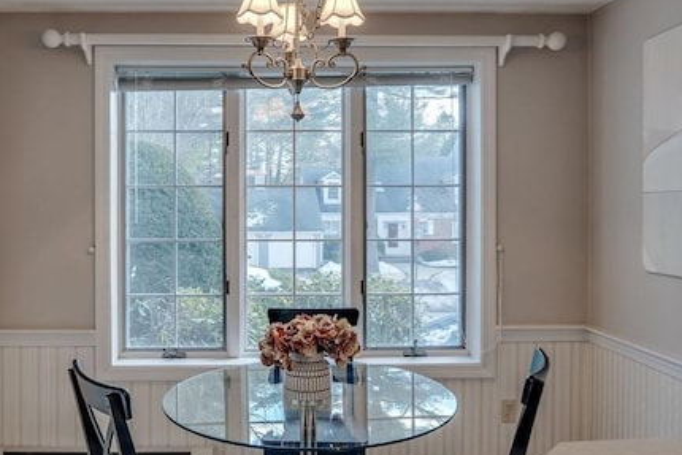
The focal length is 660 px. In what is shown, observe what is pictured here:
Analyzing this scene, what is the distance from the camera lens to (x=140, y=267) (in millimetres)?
3257

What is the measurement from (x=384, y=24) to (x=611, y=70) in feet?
3.46

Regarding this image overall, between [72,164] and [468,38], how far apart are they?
200 cm

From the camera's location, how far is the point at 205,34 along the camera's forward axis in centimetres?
310

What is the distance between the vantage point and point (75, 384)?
1971 millimetres

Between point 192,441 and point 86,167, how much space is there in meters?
1.42

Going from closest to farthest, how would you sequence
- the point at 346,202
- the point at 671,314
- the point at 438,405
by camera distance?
the point at 438,405 < the point at 671,314 < the point at 346,202

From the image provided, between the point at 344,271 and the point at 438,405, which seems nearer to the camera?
the point at 438,405

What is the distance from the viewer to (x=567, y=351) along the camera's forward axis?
3349mm

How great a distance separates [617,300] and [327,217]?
1383 millimetres

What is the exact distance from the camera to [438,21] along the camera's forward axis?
128 inches

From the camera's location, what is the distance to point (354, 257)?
3340mm

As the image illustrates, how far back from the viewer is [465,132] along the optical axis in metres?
3.41

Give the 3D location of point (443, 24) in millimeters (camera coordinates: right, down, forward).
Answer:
(488, -981, 3242)

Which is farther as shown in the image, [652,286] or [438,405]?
[652,286]

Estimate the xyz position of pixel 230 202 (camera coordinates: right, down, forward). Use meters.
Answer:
(-0.55, -0.13, 3.27)

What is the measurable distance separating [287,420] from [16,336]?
1.71m

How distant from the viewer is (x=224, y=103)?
3.26 meters

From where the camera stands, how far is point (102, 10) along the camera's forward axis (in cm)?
303

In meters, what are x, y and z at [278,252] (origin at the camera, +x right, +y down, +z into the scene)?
(-0.32, 0.13, 3.34)

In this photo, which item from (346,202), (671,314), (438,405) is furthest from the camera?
(346,202)

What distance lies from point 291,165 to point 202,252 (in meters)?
0.63
